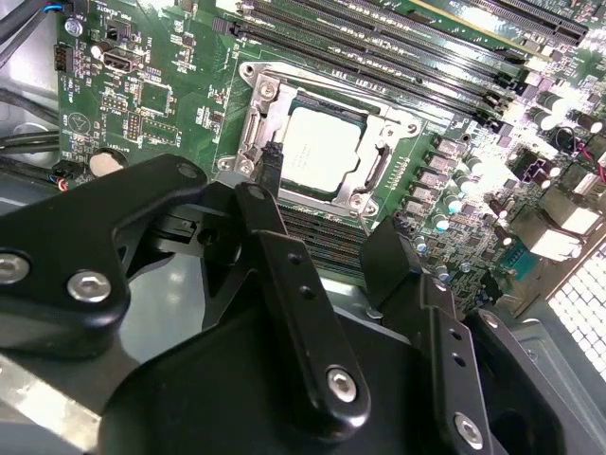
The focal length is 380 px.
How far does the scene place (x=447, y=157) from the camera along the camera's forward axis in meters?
0.214

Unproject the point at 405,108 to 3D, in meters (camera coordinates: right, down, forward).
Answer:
(0.056, -0.063, 0.202)

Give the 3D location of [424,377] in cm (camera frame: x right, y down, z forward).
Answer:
(2.7, 3.3, 8.0)

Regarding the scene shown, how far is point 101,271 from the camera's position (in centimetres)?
6.6

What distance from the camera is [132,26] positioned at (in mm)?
184

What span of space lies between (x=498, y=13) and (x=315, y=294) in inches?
6.71

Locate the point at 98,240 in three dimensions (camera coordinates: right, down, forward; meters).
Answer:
(-0.039, 0.003, 0.072)

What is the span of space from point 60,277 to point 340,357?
5.0 centimetres

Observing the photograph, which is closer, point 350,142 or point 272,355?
point 272,355

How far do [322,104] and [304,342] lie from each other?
15.7 centimetres

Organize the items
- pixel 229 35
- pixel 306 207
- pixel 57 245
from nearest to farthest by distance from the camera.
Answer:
pixel 57 245, pixel 229 35, pixel 306 207

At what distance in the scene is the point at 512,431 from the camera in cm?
9.0

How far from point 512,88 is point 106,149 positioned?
0.222m

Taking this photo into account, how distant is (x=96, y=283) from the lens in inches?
2.51

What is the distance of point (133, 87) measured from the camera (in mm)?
200

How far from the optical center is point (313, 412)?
0.059 meters

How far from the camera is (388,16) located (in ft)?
0.578

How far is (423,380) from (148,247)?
0.255 feet

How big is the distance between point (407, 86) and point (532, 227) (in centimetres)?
11.4

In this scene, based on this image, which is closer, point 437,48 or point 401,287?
point 401,287

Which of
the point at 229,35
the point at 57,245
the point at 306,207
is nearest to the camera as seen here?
the point at 57,245

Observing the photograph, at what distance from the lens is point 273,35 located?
18.3 centimetres
